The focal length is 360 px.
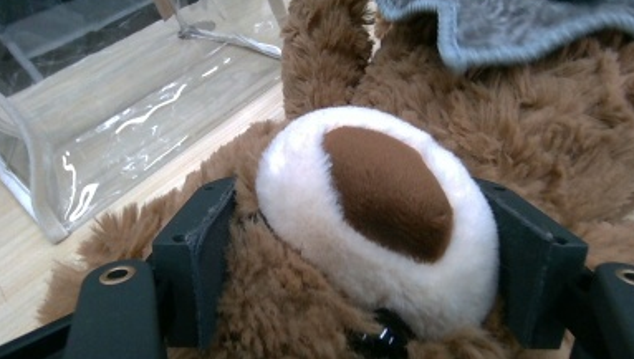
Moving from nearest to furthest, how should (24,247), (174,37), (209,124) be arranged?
(24,247) < (209,124) < (174,37)

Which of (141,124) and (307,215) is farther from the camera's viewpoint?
(141,124)

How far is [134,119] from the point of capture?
320 millimetres

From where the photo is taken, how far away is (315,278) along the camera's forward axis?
82mm

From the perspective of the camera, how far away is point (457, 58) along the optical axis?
0.14m

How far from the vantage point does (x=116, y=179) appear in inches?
10.65

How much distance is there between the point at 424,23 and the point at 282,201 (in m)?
0.12

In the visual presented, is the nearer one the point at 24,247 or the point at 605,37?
the point at 605,37

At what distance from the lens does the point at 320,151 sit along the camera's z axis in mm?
91

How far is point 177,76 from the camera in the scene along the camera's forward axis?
360mm

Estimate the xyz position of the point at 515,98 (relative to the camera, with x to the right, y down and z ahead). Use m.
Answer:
(0.075, -0.031, 0.134)

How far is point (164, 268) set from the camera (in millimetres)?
69

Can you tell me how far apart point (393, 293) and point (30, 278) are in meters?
0.24

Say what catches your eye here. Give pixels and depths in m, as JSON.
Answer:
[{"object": "white muzzle", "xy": [376, 219], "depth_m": 0.082}]

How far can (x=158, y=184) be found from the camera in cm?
26.0

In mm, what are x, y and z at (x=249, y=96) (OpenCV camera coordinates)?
(-60, -73, 316)

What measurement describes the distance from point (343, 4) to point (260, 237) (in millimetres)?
134

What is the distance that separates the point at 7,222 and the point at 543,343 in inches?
12.85
